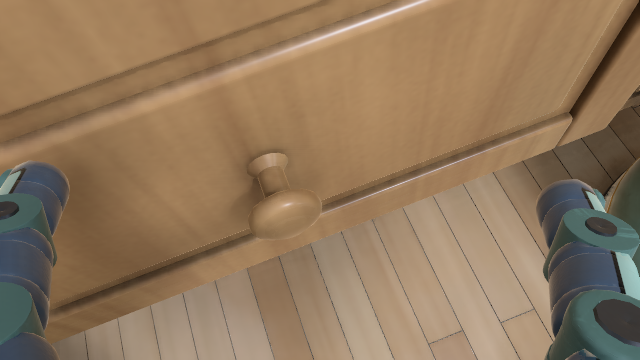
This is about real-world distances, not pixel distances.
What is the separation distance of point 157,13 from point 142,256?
14.5 centimetres

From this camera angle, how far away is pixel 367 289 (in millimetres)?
788

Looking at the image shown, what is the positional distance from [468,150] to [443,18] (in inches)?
4.97

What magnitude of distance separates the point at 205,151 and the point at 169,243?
7.4 centimetres

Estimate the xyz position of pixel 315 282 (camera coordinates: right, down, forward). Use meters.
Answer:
(-0.008, 0.171, 0.802)

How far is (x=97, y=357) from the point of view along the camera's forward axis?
78.8 centimetres

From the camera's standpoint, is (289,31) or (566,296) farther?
(289,31)

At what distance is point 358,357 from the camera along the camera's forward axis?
0.744m

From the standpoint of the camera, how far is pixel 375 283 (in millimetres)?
791

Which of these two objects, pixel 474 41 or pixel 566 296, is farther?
pixel 474 41

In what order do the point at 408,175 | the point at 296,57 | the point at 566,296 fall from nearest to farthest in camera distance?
the point at 566,296 → the point at 296,57 → the point at 408,175

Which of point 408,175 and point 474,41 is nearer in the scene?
point 474,41

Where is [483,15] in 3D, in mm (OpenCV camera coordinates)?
(57, -57, 167)

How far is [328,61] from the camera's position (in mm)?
159

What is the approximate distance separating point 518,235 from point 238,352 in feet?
1.628

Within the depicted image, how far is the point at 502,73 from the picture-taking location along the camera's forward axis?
0.674 feet

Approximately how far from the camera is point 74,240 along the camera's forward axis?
0.198 metres

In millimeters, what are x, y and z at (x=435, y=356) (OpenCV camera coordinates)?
(176, 269, 732)

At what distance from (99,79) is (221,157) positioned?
0.061 metres

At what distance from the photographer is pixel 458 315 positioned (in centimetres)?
75.4

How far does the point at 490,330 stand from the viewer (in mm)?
740

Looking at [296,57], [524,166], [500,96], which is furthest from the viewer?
[524,166]

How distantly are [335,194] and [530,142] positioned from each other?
0.404 ft
